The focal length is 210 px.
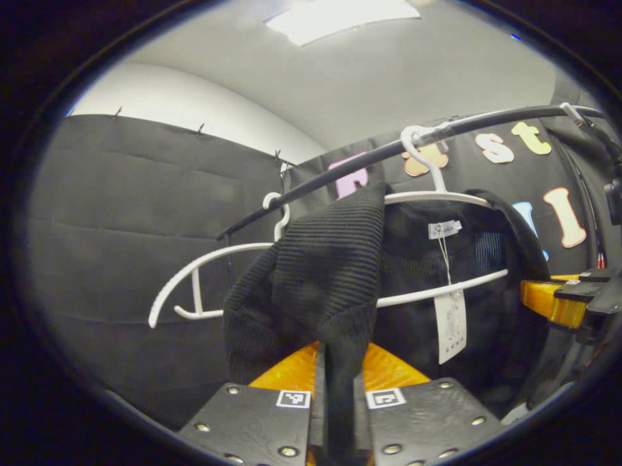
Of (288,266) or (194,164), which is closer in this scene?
(288,266)

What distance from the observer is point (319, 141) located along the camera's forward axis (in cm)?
289.1

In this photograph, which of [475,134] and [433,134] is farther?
[475,134]

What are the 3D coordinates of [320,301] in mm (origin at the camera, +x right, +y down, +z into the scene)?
(5, 47, 120)

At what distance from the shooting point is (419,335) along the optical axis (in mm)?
163

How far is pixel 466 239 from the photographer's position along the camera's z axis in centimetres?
18.3

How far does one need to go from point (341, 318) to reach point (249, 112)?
8.434 feet

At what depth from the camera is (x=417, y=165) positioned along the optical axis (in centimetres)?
94.4

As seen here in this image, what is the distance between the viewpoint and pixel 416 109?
1.914 metres

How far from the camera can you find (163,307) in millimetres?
644

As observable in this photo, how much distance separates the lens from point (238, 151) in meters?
1.215

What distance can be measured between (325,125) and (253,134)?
3.721 feet

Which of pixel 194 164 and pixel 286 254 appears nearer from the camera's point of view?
pixel 286 254

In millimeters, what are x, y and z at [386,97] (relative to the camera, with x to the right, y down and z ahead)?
(833, -1843, 1839)

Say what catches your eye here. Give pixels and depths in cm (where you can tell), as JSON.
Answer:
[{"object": "white hanger", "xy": [438, 194]}, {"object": "black ribbed knit garment", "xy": [315, 272], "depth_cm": 12.6}, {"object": "ceiling light", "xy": [341, 16]}, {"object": "dark rail", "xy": [373, 155], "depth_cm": 23.2}]

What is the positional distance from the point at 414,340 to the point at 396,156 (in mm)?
1126

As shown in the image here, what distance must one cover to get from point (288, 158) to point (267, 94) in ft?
4.422

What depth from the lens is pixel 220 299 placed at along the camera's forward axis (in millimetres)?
851
